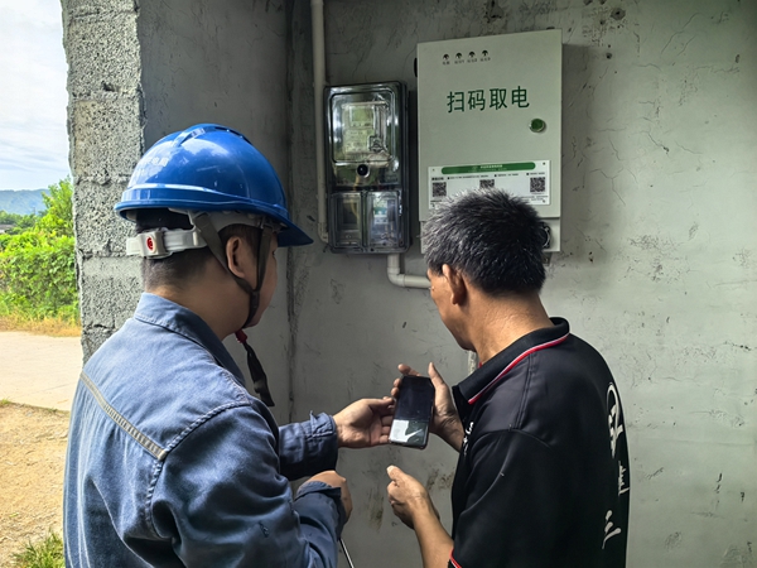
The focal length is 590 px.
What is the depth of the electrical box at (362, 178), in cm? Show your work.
Edge pixels: (366, 83), (368, 254)
Real size ≈ 42.9 cm
Size in pixels = √((368 - 366)² + (254 - 83)²) = 171 px
Depth = focal length × real size / size in pixels = 590 × 42.9 / 171 = 148.0 cm
